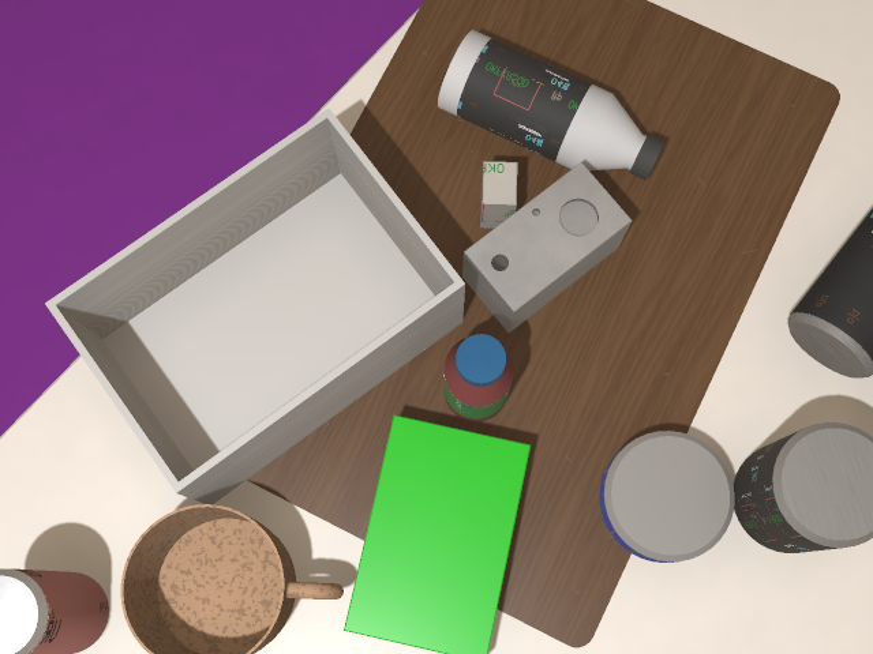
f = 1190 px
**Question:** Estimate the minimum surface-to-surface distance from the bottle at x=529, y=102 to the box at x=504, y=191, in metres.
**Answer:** 0.02 m

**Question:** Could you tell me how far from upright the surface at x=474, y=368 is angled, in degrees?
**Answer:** 90°

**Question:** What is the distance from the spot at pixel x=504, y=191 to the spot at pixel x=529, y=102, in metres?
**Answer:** 0.07 m

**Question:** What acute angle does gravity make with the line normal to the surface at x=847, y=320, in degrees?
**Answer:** 8°

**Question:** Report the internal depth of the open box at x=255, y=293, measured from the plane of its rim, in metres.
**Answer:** 0.10 m

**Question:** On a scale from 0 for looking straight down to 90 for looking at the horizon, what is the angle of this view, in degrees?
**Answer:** 13°

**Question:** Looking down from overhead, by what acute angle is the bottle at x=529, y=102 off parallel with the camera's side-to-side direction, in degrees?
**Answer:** 27°

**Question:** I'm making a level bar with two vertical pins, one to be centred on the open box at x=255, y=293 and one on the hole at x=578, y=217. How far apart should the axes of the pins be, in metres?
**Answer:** 0.21 m

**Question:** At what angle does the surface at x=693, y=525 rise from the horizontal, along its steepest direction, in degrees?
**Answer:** 0°

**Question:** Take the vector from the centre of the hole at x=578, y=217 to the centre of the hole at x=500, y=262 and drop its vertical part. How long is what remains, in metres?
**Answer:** 0.06 m

